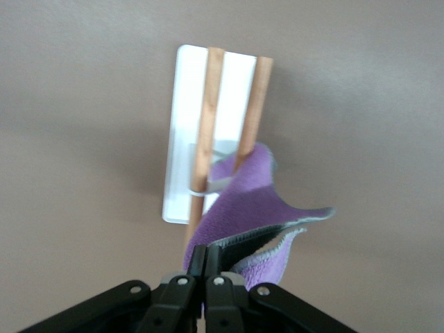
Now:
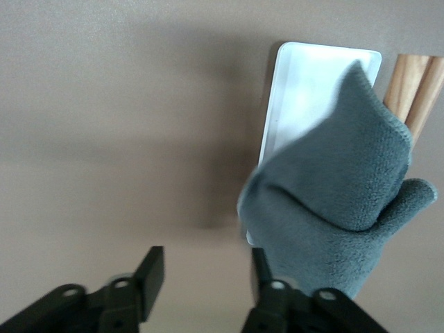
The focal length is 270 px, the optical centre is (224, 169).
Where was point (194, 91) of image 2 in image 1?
[109, 79]
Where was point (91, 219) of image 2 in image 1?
[23, 182]
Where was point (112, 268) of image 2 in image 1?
[42, 231]
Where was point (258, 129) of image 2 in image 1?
[166, 116]
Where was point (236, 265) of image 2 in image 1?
[155, 241]
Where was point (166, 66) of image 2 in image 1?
[84, 56]
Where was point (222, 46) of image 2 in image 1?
[130, 44]
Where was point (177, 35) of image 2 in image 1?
[93, 31]
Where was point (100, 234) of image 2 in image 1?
[31, 196]
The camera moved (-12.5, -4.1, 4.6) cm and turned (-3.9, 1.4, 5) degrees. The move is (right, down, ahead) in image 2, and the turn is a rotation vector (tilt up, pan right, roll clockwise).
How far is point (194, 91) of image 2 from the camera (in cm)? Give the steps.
In image 1: (109, 79)
Lens distortion: small
Corrected for the turn = (109, 79) rotated by (3.9, -1.4, -5) degrees = (90, 68)
Shift in x = 90 - 194 = -104 px
Pixels from centre = 90 - 224 = -134 px
Depth = (focal length · move right - pixels from centre · move ahead) / shift = (270 · (-12.5) - (-134) · 4.6) / (-104) = (-3375 - (-616.4)) / (-104) = -2758.6 / (-104) = 26.5 cm
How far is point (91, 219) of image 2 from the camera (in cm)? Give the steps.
In image 1: (23, 182)
Lens distortion: small
Corrected for the turn = (23, 182) rotated by (3.9, -1.4, -5) degrees = (14, 182)
Shift in x = 14 - 91 = -77 px
Pixels from centre = 14 - 224 = -210 px
Depth = (focal length · move right - pixels from centre · move ahead) / shift = (270 · (-12.5) - (-210) · 4.6) / (-77) = (-3375 - (-966)) / (-77) = -2409 / (-77) = 31.3 cm
